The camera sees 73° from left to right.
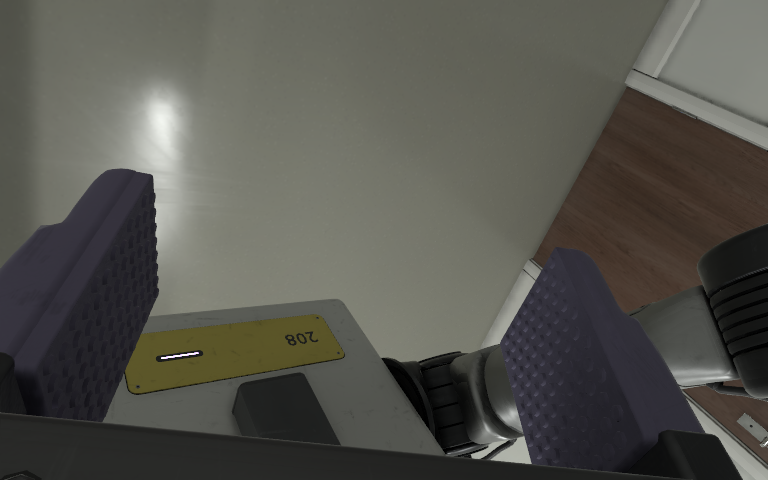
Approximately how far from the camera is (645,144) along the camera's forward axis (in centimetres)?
183.2

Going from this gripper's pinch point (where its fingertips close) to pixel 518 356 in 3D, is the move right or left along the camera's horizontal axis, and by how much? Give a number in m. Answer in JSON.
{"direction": "right", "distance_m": 0.043}

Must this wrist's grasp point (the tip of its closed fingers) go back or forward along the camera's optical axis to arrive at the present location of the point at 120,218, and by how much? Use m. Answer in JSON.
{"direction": "back", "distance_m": 0.033}

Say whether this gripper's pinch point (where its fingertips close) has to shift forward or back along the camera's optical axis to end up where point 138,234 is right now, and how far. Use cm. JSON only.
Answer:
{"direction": "back", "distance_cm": 2.4}

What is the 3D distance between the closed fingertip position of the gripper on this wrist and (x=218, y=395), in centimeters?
37.2

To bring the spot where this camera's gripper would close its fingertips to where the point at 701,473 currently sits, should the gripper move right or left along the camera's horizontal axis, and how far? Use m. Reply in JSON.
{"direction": "right", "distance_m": 0.058}

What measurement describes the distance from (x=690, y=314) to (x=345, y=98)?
111.1 centimetres

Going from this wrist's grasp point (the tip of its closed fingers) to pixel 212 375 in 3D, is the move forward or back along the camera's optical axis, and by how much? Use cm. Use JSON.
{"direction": "forward", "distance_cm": 33.5}

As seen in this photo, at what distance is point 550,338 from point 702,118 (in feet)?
6.201

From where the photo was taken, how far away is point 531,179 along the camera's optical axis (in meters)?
1.933

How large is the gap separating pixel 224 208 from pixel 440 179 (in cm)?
70.2

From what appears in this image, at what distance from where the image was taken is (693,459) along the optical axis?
0.084m

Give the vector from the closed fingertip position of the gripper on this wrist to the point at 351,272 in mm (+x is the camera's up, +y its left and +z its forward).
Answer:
(-102, 101, 1603)

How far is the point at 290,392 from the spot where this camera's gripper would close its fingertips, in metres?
0.335

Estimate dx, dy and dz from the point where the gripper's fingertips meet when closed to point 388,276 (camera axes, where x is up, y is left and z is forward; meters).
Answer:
(-0.123, -0.024, 1.713)

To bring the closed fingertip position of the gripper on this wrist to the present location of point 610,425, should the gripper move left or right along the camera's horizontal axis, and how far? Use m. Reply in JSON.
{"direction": "right", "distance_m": 0.050}

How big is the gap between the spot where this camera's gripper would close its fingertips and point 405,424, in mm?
401

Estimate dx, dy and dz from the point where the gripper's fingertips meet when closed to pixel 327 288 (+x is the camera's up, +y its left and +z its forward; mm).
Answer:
(-154, 181, 1590)

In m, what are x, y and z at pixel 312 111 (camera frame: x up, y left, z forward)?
(0.326, 0.182, 1.309)

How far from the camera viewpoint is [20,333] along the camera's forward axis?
7.3 cm
